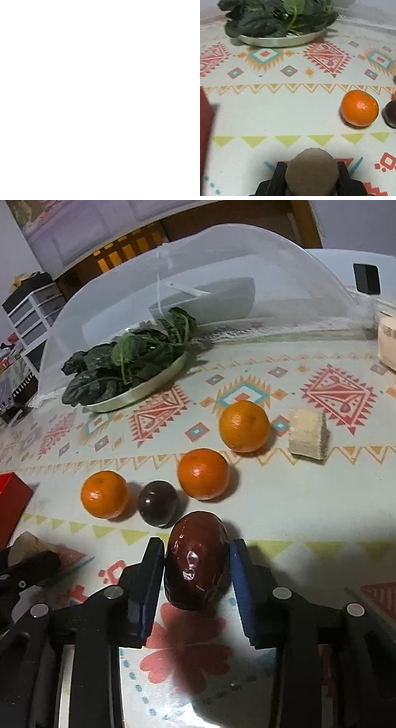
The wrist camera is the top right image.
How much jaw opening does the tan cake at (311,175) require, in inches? ~1.4 in.
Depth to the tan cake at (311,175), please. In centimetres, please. ~10.2 cm.
